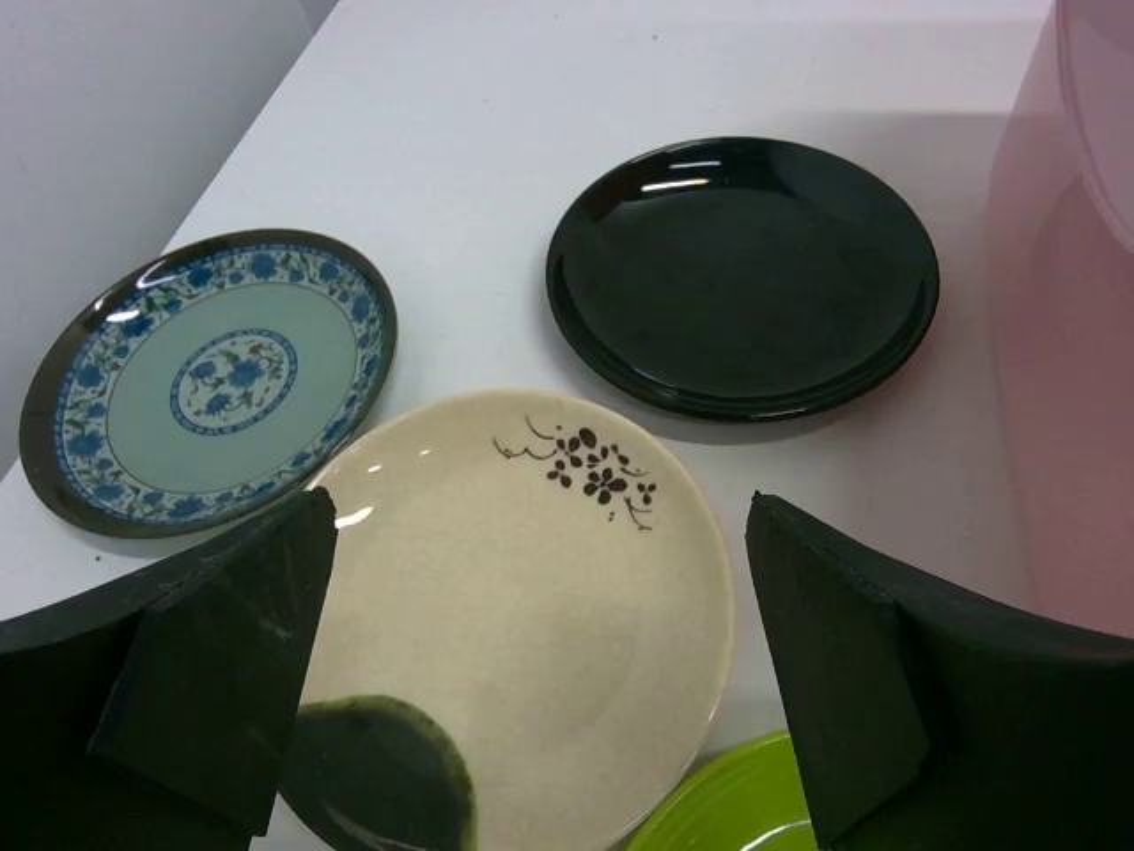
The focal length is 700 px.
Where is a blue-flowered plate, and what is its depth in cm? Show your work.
Pixel: (215, 376)
Endpoints: (26, 474), (389, 292)
Span in the image = sqrt((389 - 26)**2 + (474 - 292)**2) = 406 px
Actual span ~ 15.1 cm
Distance = focal length * actual span / span in the image = 700 * 15.1 / 406 = 26.0 cm
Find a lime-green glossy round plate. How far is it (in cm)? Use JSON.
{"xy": [741, 805], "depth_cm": 17.5}
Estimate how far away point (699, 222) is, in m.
0.30
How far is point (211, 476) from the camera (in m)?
0.26
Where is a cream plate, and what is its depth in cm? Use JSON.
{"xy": [521, 660], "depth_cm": 21.1}
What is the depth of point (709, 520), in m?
0.22
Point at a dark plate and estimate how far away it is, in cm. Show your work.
Pixel: (737, 279)
Endpoints: (546, 279), (938, 279)
Span in the image = 938 - 546 = 392 px
Actual span ~ 14.8 cm
Distance = focal length * actual span / span in the image = 700 * 14.8 / 392 = 26.4 cm
